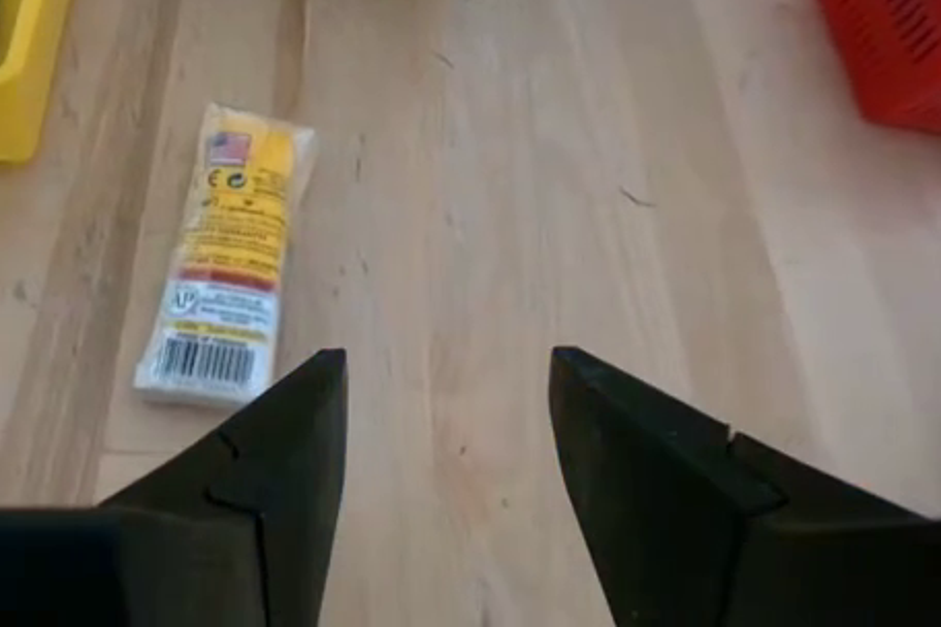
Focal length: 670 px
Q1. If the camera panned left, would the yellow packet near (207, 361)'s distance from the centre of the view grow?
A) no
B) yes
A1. A

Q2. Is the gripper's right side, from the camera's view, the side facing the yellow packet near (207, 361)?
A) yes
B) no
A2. B

